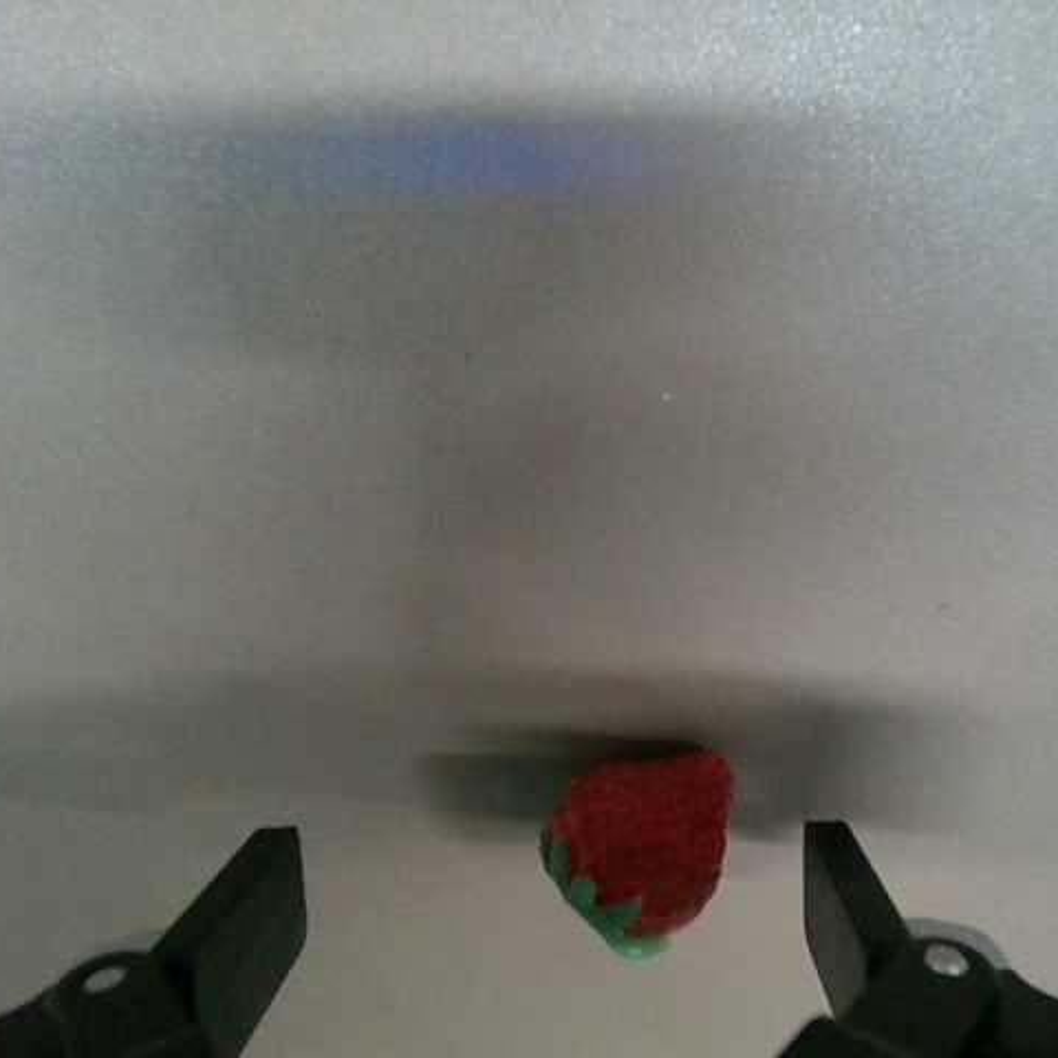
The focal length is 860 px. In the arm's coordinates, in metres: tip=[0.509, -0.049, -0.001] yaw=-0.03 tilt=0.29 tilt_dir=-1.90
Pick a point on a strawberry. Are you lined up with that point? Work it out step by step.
Strawberry: pixel (633, 838)
Spot straight below the gripper: (558, 826)
Gap right in the image ≈ 0.016 m
Gap up in the image ≈ 0.016 m
Image right, in the arm's axes = (cos(yaw), sin(yaw)) = (cos(-0.03), sin(-0.03)) = (1.000, -0.030)
Image up, in the arm's axes = (-sin(yaw), cos(yaw)) = (0.030, 1.000)
Move = gap right × image right + gap up × image up = 0.016 × (1.000, -0.030) + 0.016 × (0.030, 1.000) = (0.016, 0.016) m
Goal = tip + move = (0.509, -0.049) + (0.016, 0.016) = (0.525, -0.033) m
Distance to move = √(0.016² + 0.016²) = 0.023 m
Lined up (within 0.02 m)? 0.023 ≥ 0.02, so no
